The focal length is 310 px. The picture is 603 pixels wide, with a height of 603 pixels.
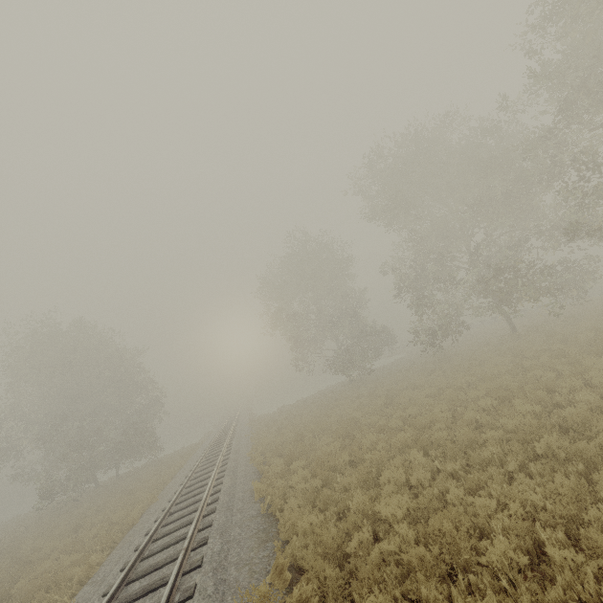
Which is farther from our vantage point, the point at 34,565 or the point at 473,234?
the point at 473,234

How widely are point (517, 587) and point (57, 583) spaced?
553 inches

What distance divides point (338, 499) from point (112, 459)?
3099 centimetres

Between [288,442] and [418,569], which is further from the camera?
[288,442]

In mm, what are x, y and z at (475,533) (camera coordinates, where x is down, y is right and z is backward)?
(4137, 3097, -5485)

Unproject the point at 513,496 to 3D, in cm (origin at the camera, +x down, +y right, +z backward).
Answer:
(358, 390, -566)

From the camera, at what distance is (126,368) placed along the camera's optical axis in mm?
30576

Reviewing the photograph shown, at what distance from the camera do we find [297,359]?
104ft

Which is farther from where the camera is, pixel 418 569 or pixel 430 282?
pixel 430 282

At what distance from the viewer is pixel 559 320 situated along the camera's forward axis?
1990 cm

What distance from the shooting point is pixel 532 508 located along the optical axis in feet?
17.7

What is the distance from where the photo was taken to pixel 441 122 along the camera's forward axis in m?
22.1

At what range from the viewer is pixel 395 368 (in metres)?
31.3

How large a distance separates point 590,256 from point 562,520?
22686mm

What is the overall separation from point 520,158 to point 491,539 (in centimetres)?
2046

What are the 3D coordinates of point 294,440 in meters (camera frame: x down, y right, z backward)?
(7.87, -0.41, -17.35)

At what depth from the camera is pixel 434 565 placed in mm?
5037

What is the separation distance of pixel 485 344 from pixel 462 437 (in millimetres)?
16751

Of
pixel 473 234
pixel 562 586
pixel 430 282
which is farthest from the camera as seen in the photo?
pixel 430 282

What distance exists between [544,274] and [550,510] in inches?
644

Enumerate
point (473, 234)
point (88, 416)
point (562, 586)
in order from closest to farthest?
point (562, 586), point (473, 234), point (88, 416)
